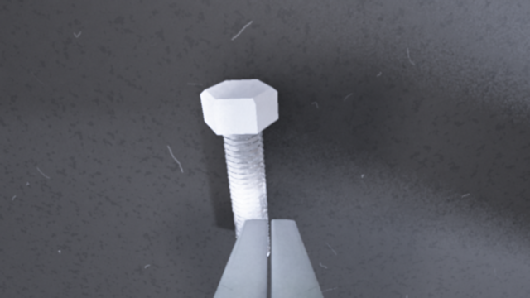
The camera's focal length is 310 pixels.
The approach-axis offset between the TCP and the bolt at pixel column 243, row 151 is 1.3 inches.
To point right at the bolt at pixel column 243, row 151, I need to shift 0.4 inches left and 0.2 inches up.
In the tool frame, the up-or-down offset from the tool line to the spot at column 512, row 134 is 0.2 inches up.
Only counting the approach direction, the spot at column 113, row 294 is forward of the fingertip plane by 2.1 inches.
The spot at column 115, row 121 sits 3.5 inches from the gripper's fingertips.
